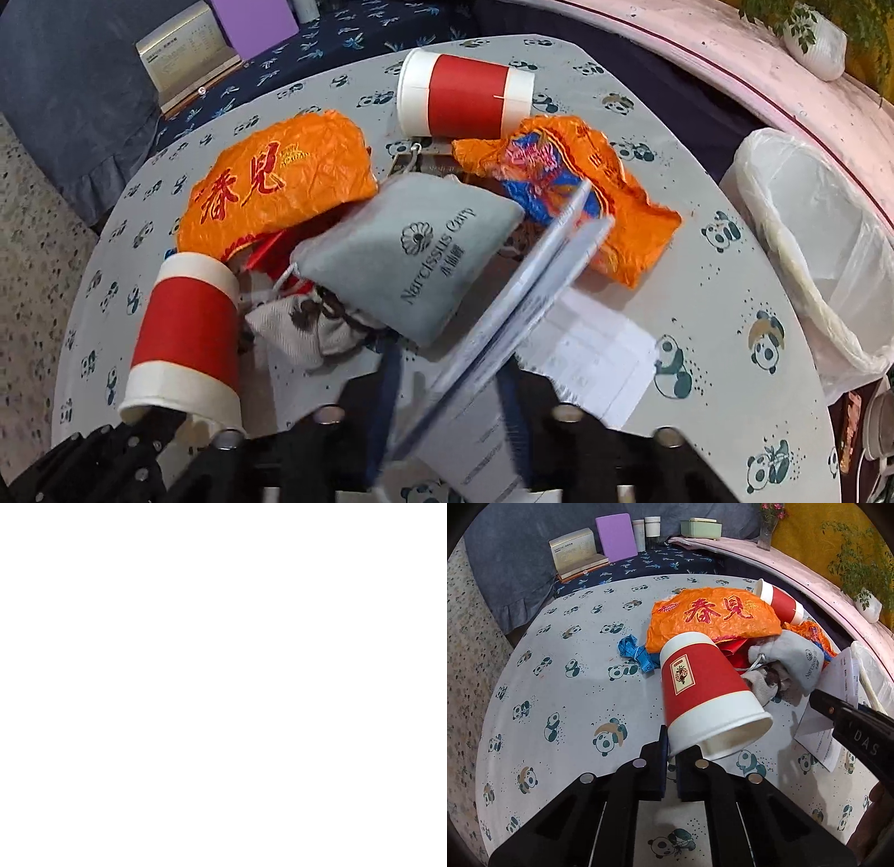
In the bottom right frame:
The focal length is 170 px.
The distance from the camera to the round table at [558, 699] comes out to 16.9 cm.
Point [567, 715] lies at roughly 15.8 cm from the camera.
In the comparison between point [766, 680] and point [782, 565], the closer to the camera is point [766, 680].
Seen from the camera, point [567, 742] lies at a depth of 14.0 cm.
